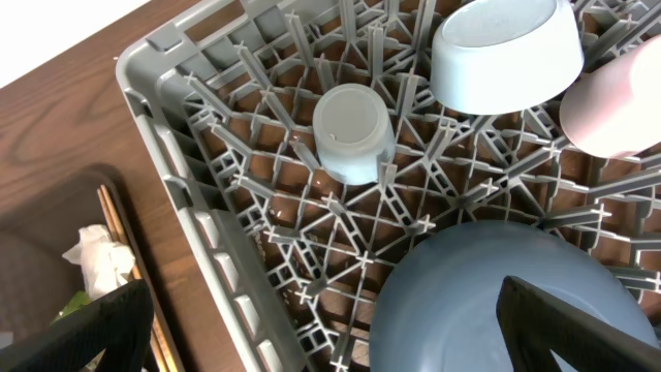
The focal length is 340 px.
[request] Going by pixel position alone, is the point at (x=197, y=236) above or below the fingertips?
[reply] Above.
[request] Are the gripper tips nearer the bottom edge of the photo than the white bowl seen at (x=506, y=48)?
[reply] Yes.
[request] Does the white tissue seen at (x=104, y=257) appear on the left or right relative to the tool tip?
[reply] Left.
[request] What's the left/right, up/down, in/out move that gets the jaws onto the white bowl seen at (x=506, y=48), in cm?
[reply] Right 12 centimetres, up 6 centimetres, forward 18 centimetres.
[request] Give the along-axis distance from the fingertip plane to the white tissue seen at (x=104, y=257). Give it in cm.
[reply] 22 centimetres.
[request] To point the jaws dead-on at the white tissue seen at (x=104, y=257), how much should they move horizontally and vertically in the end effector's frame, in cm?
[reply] Left 24 centimetres, down 15 centimetres.
